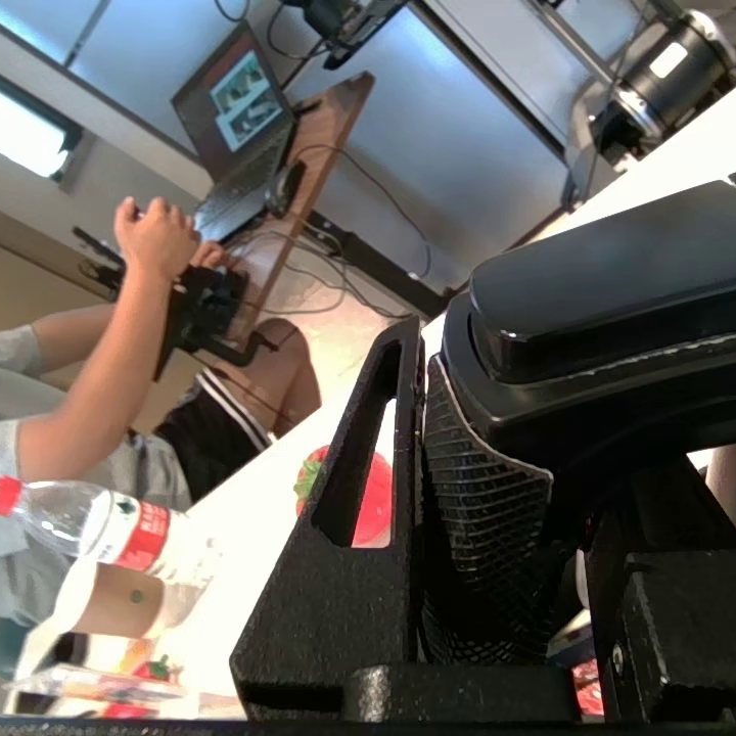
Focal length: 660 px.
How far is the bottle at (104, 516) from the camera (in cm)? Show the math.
Actual size: about 6.0 cm
Edges: (91, 557), (113, 491)
Apparent size = sqrt((113 - 91)^2 + (557 - 491)^2) = 70 px
Depth = focal length * actual size / apparent size = 660 * 6.0 / 70 = 56.6 cm
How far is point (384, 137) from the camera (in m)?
1.719
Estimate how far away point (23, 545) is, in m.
0.909
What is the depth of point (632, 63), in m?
1.156
